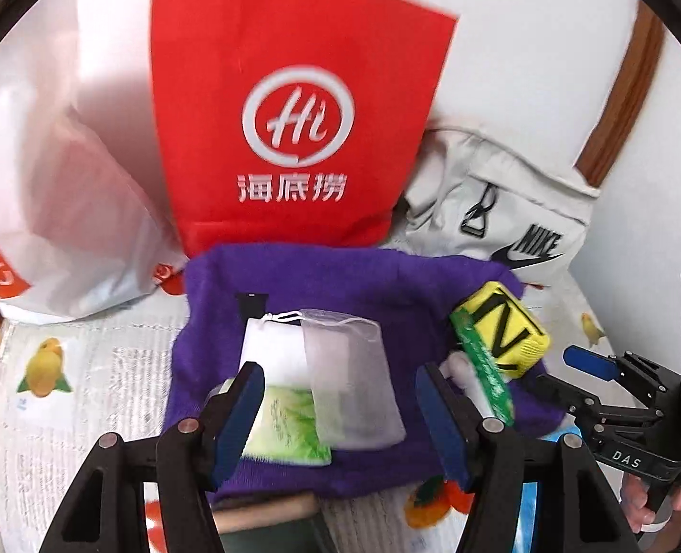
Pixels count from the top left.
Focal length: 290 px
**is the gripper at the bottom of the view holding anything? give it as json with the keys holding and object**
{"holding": false, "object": null}

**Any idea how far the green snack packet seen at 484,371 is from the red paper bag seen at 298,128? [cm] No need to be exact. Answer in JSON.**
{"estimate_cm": 26}

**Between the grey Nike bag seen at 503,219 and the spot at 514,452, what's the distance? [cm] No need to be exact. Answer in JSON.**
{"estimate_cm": 30}

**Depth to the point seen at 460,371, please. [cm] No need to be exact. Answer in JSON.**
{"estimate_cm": 24}

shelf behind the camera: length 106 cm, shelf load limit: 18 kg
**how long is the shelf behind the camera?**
the shelf behind the camera is 106 cm long.

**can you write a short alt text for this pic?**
a gripper's open jaws hover over small items on purple fabric, with some bags standing behind.

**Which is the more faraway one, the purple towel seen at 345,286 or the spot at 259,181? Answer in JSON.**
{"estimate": "purple towel seen at 345,286"}

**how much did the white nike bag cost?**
i can't tell what the nike bag cost from a photo.

